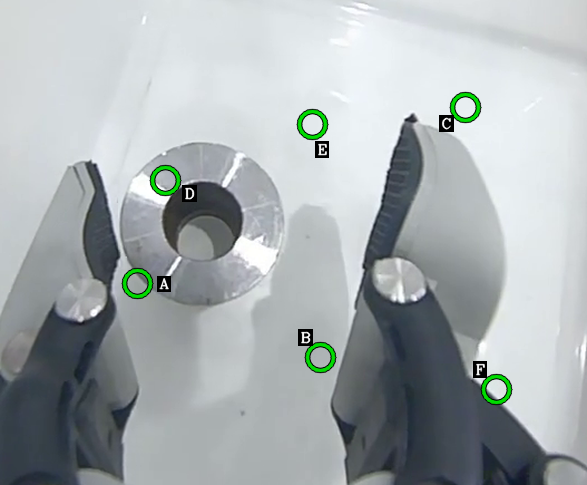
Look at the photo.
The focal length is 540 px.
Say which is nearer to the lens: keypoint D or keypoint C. Keypoint D.
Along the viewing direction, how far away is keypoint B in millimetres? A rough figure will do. Around 175mm.
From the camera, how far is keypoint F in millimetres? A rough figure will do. Around 181mm.
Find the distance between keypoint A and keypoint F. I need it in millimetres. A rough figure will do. Around 120mm.
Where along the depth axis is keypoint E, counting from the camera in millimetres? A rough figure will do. Around 183mm.
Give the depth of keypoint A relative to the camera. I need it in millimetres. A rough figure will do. Around 170mm.
